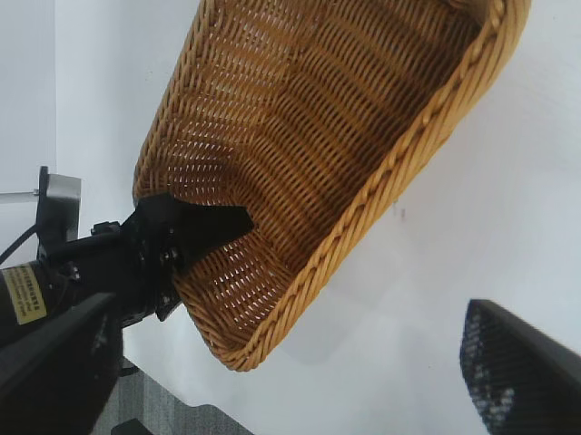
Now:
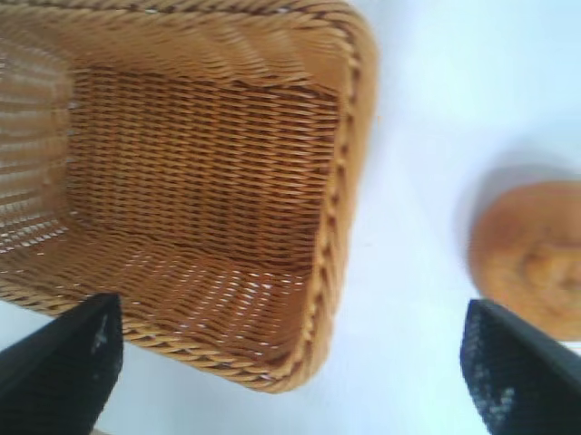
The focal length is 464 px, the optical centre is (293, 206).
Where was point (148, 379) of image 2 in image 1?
[340, 422]
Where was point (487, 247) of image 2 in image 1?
out of view
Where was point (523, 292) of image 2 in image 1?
out of view
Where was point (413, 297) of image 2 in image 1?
out of view
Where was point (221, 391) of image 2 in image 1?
out of view
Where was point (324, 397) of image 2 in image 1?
out of view
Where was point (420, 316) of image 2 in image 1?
out of view
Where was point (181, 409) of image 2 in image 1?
out of view
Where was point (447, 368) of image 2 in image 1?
out of view
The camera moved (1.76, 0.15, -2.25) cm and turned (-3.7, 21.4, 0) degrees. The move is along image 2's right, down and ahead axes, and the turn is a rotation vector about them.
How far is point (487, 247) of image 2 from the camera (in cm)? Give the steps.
Match in image 1: out of view, so can't triangulate
Depth ≈ 24.6 cm
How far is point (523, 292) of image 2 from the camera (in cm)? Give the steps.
Match in image 1: out of view, so can't triangulate
Depth ≈ 22.1 cm
